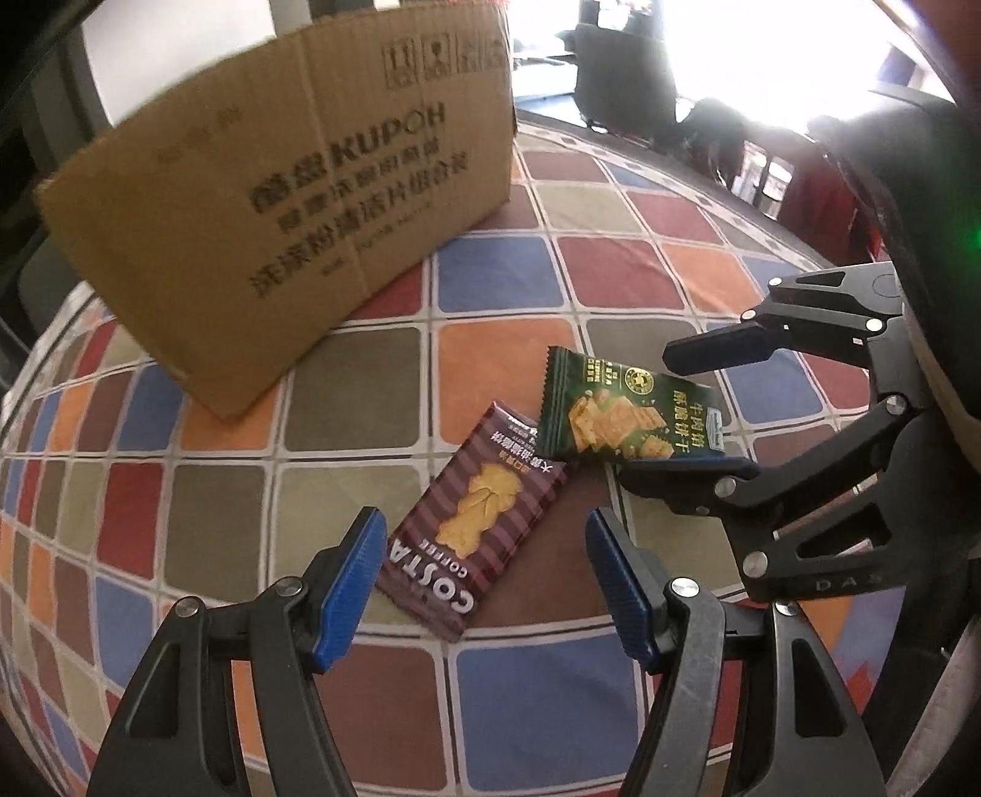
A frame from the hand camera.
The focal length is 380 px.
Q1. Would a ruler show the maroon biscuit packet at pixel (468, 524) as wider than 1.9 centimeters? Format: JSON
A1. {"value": true}

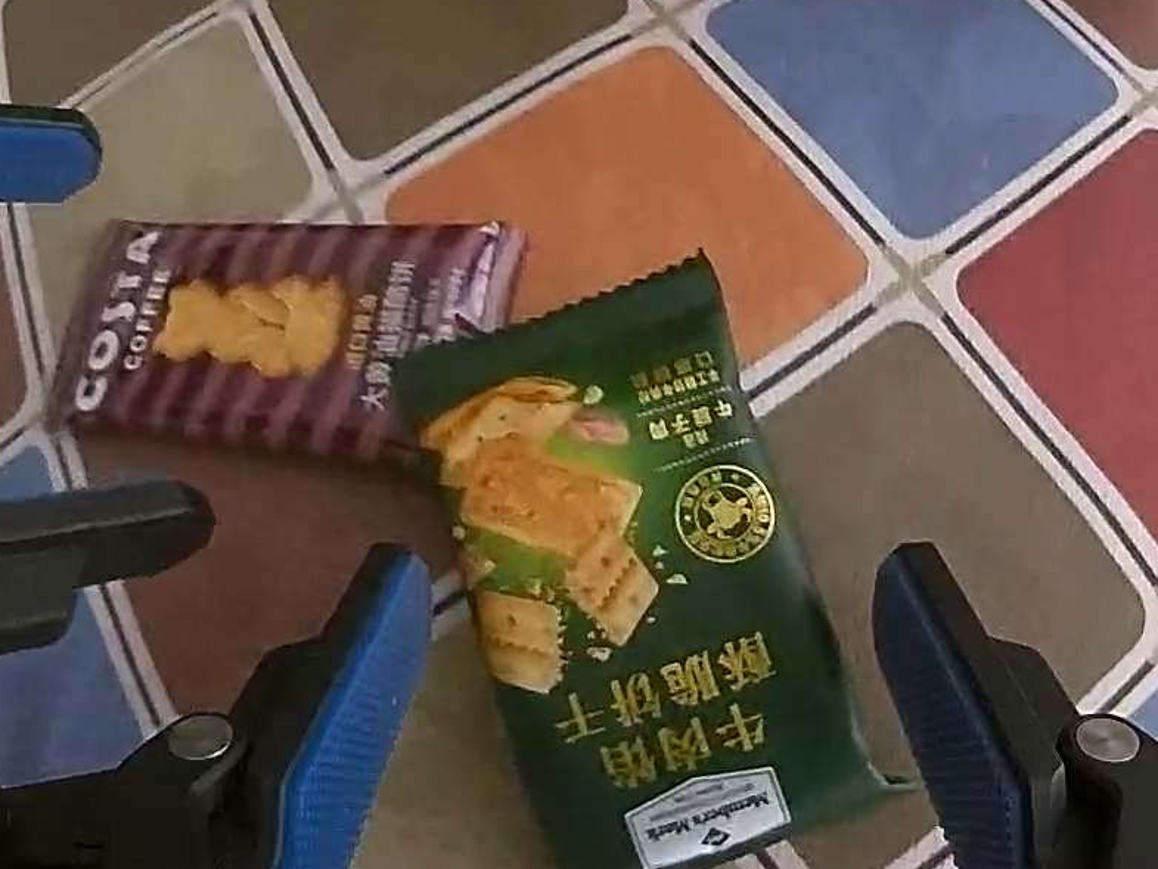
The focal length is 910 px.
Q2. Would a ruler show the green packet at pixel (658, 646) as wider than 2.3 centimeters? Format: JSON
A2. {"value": true}

